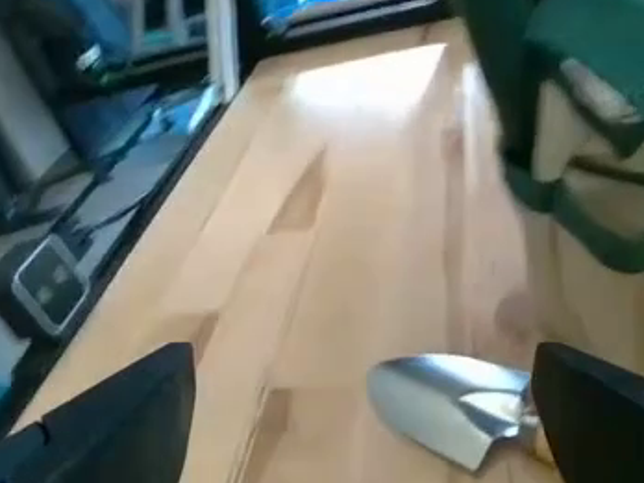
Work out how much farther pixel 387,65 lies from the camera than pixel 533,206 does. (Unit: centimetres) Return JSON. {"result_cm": 39.0}
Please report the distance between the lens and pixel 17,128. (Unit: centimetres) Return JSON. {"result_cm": 271.9}
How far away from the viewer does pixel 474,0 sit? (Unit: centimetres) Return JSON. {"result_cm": 17.1}
